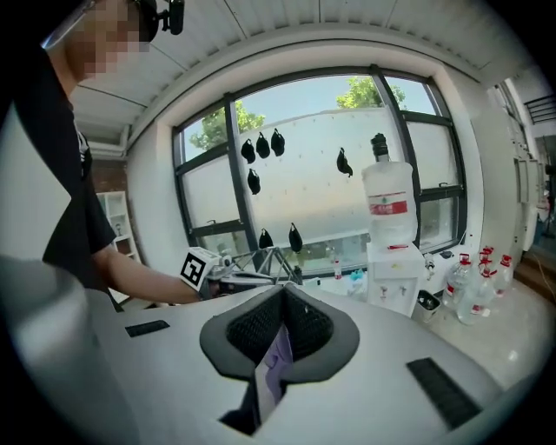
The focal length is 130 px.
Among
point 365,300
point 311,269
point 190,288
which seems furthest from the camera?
point 311,269

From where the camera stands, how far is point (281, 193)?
126.0 centimetres

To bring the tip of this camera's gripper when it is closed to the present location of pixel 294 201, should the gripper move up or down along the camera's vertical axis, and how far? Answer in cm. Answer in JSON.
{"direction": "up", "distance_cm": 25.5}

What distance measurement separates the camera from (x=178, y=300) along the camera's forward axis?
203 mm

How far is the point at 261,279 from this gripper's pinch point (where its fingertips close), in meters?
0.171

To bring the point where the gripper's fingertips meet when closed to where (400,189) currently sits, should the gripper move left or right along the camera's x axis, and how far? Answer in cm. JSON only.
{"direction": "right", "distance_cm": 54.3}

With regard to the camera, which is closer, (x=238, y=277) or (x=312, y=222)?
(x=238, y=277)

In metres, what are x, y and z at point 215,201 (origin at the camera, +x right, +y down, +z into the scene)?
(-0.781, -0.238, 1.376)

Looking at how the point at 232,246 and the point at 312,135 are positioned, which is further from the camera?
the point at 232,246

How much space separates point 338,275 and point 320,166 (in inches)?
40.73

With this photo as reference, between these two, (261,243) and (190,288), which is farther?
(261,243)

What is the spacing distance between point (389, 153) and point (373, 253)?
1041mm

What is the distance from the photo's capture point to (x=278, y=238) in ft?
4.443

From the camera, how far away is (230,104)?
1.088m

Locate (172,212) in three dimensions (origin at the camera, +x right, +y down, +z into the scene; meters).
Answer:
(-1.378, -0.119, 1.320)

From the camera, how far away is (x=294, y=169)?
1194mm

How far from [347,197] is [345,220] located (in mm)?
216

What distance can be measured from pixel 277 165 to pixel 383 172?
930 millimetres

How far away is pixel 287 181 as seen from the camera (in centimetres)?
122.5

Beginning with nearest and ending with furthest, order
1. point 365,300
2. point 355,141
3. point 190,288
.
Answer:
point 190,288
point 365,300
point 355,141

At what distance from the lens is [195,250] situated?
23.0 cm

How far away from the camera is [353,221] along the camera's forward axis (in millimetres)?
1187

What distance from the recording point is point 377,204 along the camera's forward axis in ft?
1.906

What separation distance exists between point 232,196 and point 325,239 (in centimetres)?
105.5

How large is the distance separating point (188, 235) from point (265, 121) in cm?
165.2

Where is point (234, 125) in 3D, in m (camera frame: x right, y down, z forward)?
(-0.528, -1.020, 1.155)

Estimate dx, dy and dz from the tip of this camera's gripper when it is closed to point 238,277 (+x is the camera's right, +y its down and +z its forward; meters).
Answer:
(-0.091, 0.064, 0.150)
